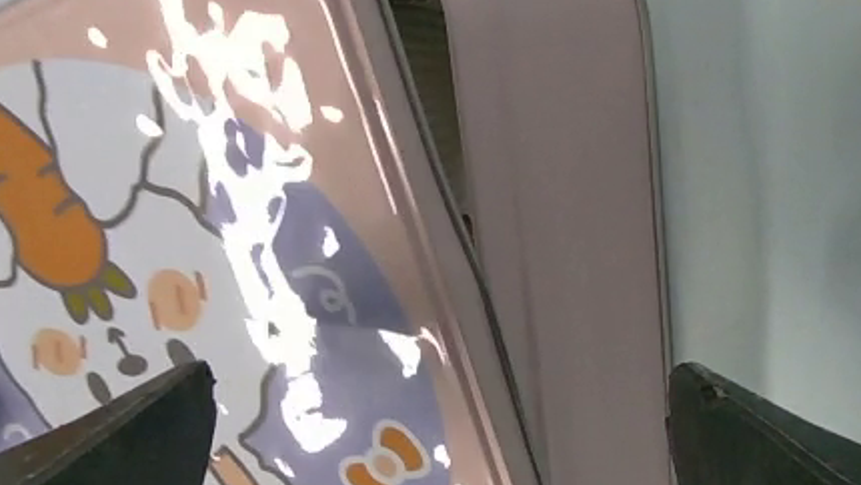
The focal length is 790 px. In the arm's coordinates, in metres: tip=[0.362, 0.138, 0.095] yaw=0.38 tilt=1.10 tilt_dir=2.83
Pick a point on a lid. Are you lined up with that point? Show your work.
Lid: at (163, 163)
Going straight down, the gripper lands at: (453, 369)
Offset right in the picture ≈ -0.048 m
Offset up in the picture ≈ 0.037 m
Picture right, in the arm's axes = (cos(yaw), sin(yaw)) = (cos(0.38), sin(0.38)) = (0.929, 0.371)
Picture up, in the arm's axes = (-sin(yaw), cos(yaw)) = (-0.371, 0.929)
Move = offset right · picture right + offset up · picture up = -0.048 · (0.929, 0.371) + 0.037 · (-0.371, 0.929) = (-0.058, 0.017) m
New position = tip + move = (0.362, 0.138) + (-0.058, 0.017) = (0.304, 0.155) m
Length of the move = √((-0.058)² + 0.017²) = 0.060 m
Lined up (within 0.02 m)? 0.060 ≥ 0.02, so no
